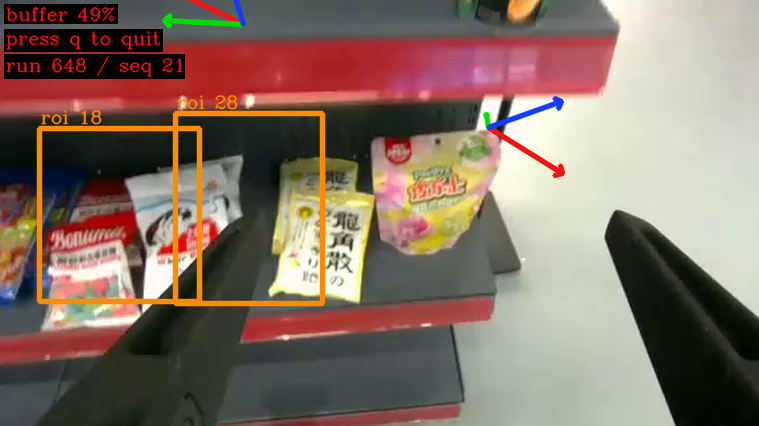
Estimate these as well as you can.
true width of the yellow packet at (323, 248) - 11.8 cm.
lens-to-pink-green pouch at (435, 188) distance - 59.1 cm.
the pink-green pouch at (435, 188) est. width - 16.2 cm.
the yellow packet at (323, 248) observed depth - 65.6 cm.
